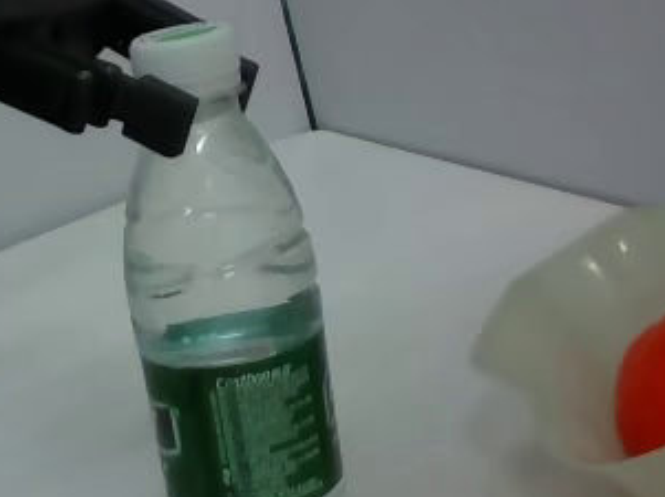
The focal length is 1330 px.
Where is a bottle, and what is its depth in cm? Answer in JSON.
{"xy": [219, 252], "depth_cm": 39.8}
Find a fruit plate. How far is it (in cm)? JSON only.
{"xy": [557, 336], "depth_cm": 47.7}
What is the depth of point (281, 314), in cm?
40.2
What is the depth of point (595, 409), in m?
0.456
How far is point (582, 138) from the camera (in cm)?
68.4
